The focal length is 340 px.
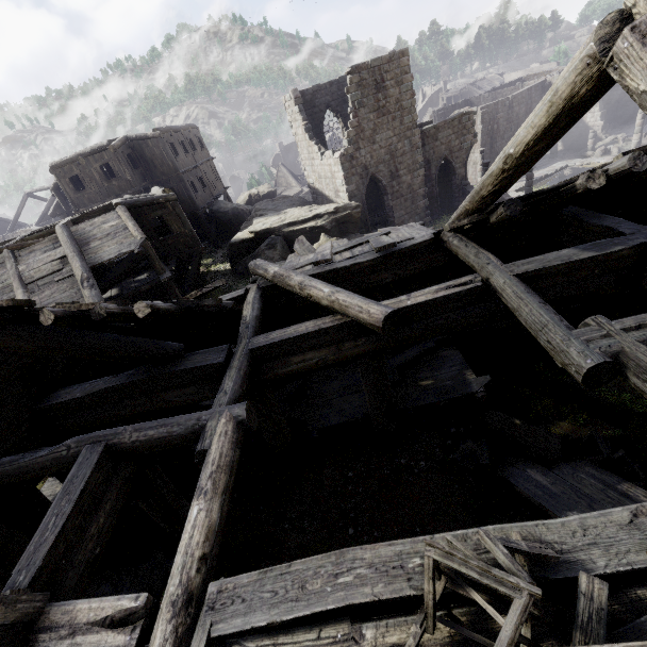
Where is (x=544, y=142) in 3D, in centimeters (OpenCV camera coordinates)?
(249, -206, 392)

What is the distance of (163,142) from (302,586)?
27524 mm

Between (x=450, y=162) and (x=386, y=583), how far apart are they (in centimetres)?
2812

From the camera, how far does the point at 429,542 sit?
2.16 metres

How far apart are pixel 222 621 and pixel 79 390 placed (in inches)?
224

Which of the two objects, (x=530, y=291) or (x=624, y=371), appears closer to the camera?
(x=624, y=371)

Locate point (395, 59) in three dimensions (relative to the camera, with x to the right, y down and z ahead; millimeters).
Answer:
(4115, -15266, 19812)

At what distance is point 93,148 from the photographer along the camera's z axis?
2129 centimetres

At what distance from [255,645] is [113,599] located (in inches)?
59.1

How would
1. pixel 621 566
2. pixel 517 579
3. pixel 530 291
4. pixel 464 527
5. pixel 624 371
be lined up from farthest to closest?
pixel 464 527
pixel 530 291
pixel 624 371
pixel 621 566
pixel 517 579

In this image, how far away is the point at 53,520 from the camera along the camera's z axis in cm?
402

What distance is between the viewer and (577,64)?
3.03 meters

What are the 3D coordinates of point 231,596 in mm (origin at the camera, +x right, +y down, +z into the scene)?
(-766, 2259, 2793)

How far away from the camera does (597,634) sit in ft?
6.40

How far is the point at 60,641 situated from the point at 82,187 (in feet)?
93.8

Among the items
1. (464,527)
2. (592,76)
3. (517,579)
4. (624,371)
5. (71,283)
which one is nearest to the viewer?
(517,579)

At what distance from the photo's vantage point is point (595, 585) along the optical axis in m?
2.11

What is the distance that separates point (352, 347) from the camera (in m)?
6.14

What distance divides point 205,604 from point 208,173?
3255 cm

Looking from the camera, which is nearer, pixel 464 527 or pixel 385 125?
pixel 464 527

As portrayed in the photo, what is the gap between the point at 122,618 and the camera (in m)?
2.94

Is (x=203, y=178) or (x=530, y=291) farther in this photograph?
(x=203, y=178)

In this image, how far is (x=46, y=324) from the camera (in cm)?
470
